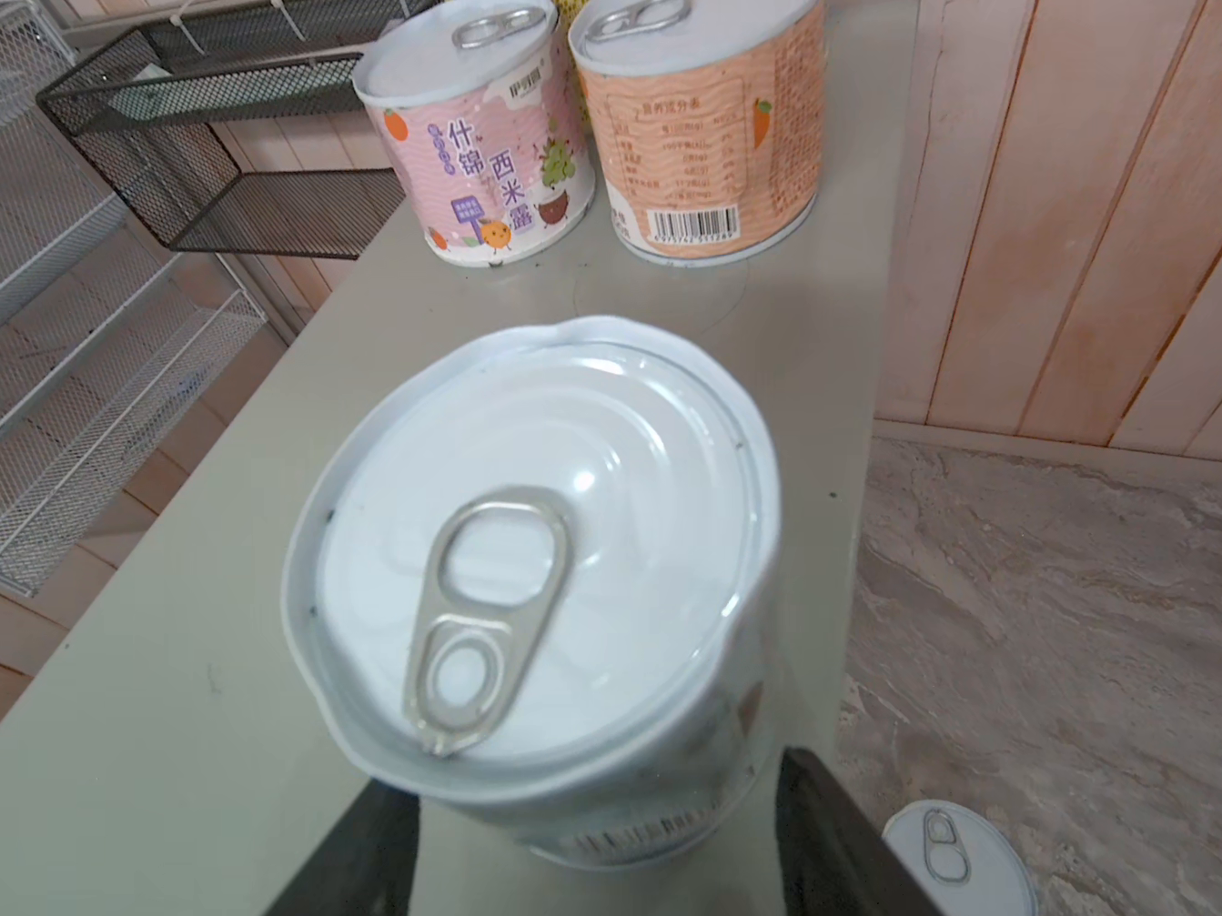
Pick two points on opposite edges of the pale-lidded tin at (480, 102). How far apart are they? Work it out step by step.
True span ≈ 9.3 cm
Edges: (436, 7), (546, 244)
Span in the image = √((546 - 436)² + (244 - 7)²) = 261 px
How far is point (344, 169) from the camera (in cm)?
60.6
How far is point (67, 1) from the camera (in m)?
0.565
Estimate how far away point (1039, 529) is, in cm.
47.5
